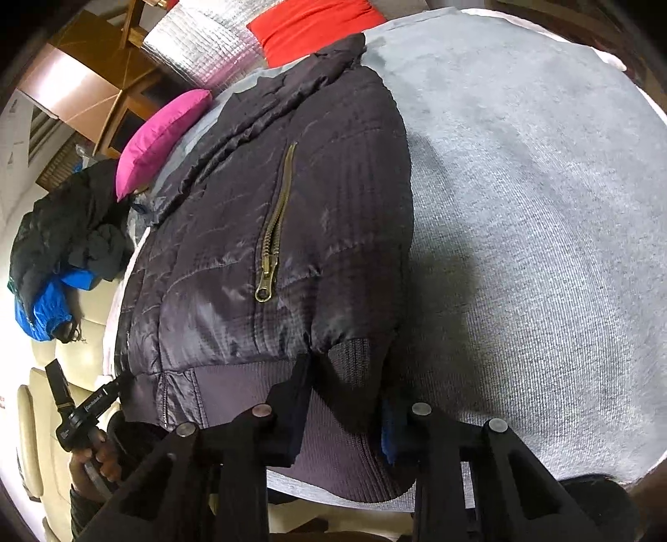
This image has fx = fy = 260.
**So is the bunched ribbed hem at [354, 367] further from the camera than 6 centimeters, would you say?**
yes

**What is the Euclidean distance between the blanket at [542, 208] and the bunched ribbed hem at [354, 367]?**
13.0 centimeters

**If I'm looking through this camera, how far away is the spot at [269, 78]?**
39.4 centimeters

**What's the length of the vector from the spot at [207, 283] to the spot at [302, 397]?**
11.9 centimeters

